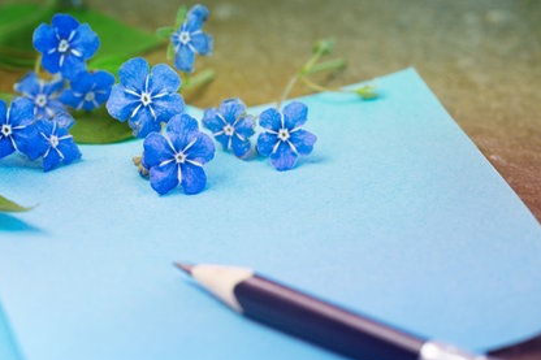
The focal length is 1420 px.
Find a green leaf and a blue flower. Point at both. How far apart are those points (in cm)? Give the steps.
Green leaf: pixel (99, 129), depth ≈ 29.5 cm
Blue flower: pixel (178, 156), depth ≈ 27.4 cm
Difference in the image plane ≈ 1.8 cm
Depth difference = 29.5 − 27.4 = 2.1 cm
Distance = √(difference in the image plane² + depth difference²) = √(1.8² + 2.1²) = 2.8 cm
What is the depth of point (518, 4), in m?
0.37
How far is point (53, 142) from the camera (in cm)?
28.0
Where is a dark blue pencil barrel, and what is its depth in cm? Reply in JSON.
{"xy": [330, 326], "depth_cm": 22.7}
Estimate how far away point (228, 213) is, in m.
0.27
